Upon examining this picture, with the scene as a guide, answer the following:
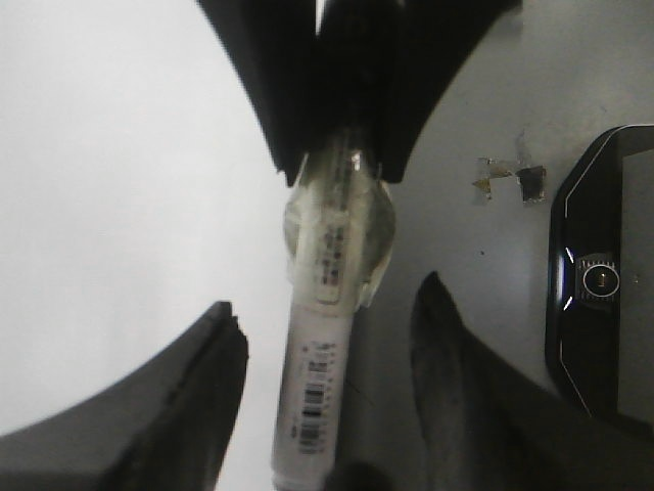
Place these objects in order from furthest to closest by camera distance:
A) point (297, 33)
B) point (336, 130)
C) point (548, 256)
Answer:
point (548, 256) > point (336, 130) > point (297, 33)

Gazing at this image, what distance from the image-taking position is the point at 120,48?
0.307 metres

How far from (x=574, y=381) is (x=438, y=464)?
2.862 ft

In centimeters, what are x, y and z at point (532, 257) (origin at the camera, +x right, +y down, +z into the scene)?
(41.3, 6.9, 101.5)

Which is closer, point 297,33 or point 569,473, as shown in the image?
point 569,473

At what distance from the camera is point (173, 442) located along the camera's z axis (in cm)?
7.3

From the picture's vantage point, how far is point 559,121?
1062 millimetres

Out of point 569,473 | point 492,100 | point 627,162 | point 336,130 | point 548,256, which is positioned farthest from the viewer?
point 492,100

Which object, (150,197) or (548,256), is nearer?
(150,197)

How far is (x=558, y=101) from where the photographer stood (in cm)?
107.0

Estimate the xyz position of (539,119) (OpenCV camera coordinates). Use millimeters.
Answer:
(451, -221, 1078)

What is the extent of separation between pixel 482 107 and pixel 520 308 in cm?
44.4

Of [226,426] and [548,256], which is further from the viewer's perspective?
[548,256]

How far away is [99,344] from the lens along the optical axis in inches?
11.75

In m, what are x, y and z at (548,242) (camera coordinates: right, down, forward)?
(0.442, 0.040, 1.013)

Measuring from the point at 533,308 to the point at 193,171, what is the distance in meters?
0.849

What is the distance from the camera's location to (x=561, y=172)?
3.408 ft

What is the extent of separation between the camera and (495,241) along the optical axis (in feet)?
3.433

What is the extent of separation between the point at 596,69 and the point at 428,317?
3.730 ft

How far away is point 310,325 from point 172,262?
22.4 centimetres

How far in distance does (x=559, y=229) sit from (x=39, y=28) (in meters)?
0.885

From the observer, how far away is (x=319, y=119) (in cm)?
11.3

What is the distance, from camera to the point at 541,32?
3.630 feet
